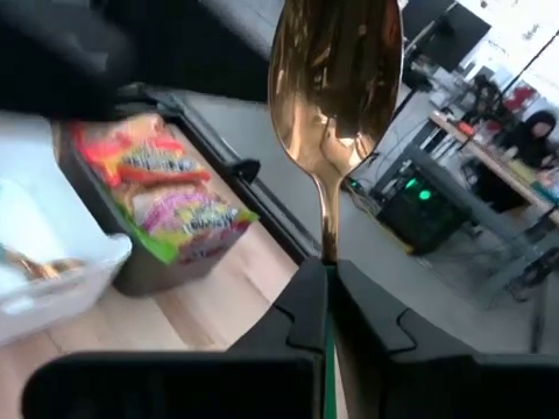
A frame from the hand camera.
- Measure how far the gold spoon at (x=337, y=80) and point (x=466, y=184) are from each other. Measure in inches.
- approximately 128.2 in
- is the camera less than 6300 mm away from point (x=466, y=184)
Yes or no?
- yes
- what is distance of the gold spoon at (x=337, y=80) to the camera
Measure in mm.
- approximately 100 mm
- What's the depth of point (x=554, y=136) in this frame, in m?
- approximately 3.128 m
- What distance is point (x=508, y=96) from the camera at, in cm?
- approximately 317.7 cm
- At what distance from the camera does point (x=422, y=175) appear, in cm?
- approximately 282.5 cm
